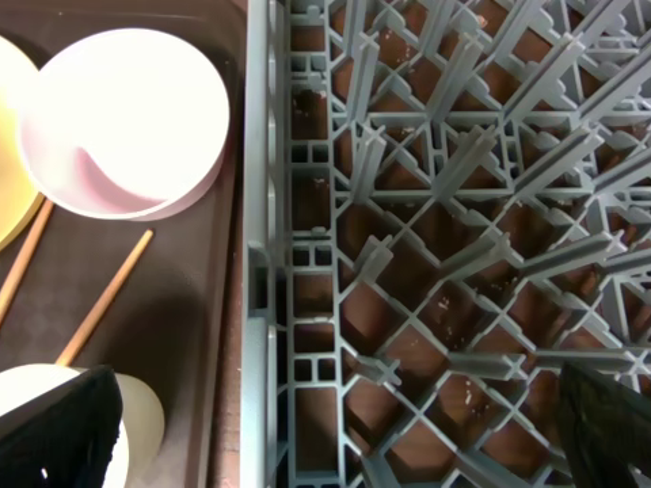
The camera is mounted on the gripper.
What's the depth of the rack at (467, 204) in this frame? Answer: Around 29 cm
What's the depth of the white bowl at (130, 122) in this frame? Answer: Around 29 cm
What's the depth of the surface at (646, 73) in this frame? Answer: Around 24 cm
What's the depth of the surface at (506, 462) in this frame? Answer: Around 25 cm
What's the depth of the surface at (265, 133) in this frame? Answer: Around 19 cm
What's the depth of the surface at (574, 31) in this frame? Answer: Around 30 cm
Distance between the rack at (467, 204) and the white bowl at (130, 122) please Answer: Around 23 cm
